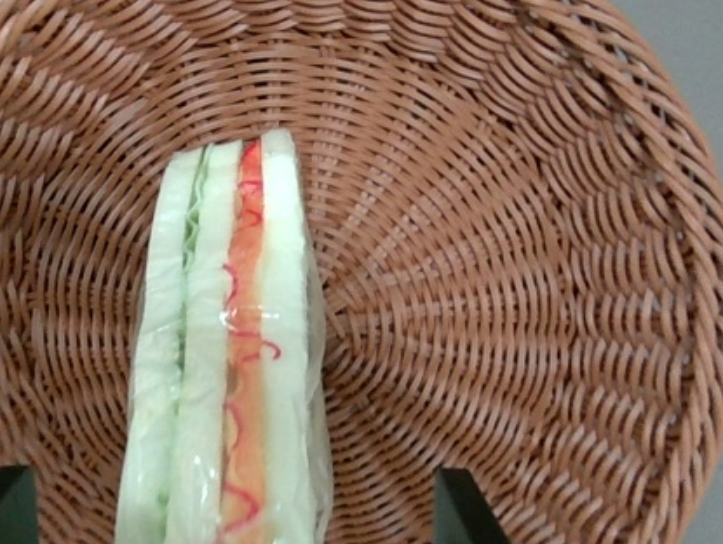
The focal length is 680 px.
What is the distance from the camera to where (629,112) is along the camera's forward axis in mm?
219

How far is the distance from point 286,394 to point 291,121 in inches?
4.46

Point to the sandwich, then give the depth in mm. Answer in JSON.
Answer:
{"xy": [225, 410], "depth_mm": 173}

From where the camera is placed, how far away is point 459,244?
26.1 cm

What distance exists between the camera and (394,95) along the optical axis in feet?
0.835

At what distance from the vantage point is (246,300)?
19.1cm

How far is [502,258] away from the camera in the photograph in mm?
264

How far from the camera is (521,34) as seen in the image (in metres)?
0.223

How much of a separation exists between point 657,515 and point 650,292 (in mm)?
74

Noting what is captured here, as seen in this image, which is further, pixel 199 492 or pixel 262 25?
pixel 262 25

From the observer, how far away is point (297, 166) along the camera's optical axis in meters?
0.221

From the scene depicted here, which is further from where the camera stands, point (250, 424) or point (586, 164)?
point (586, 164)

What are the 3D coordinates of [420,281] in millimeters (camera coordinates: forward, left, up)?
(263, -22, -4)

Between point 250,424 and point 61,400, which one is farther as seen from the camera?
point 61,400

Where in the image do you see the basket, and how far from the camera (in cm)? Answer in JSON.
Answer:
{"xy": [513, 234], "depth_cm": 26.2}

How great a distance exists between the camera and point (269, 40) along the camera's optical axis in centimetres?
24.6

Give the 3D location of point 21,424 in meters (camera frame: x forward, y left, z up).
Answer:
(0.258, 0.136, -0.061)

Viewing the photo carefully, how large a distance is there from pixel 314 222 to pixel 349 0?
3.14 inches

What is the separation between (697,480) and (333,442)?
4.99 inches
